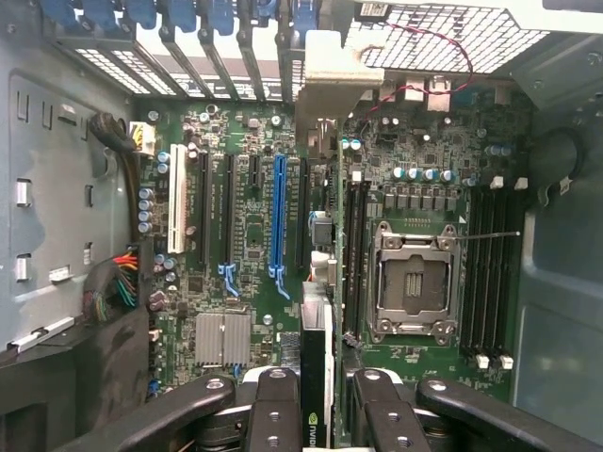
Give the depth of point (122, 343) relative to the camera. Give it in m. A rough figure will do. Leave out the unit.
0.24
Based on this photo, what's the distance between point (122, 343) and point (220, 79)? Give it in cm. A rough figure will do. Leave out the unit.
19
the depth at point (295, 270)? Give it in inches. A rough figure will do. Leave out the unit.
12
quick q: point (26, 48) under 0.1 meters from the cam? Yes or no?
No
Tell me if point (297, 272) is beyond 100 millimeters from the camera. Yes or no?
Yes
